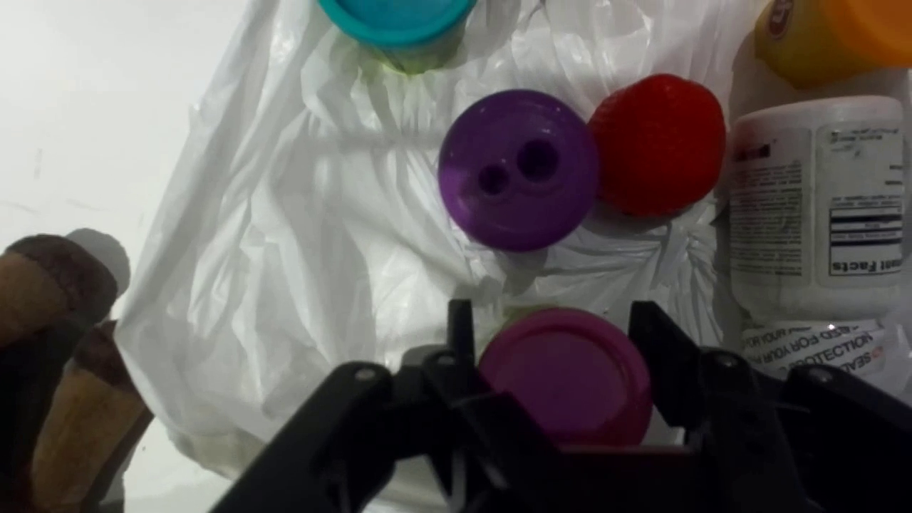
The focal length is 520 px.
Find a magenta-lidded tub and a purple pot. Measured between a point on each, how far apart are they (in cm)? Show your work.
Magenta-lidded tub: pixel (571, 374), depth ≈ 14.3 cm
Purple pot: pixel (516, 172), depth ≈ 14.1 cm
Difference across the image ≈ 5.7 cm
Depth difference = 14.3 − 14.1 = 0.2 cm
Distance = √(difference across the image² + depth difference²) = √(5.7² + 0.2²) = 5.7 cm
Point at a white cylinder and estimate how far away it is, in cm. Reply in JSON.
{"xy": [816, 206], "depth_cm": 15.3}
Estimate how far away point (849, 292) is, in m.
0.15
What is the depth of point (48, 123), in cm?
20.3
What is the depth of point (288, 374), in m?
0.16
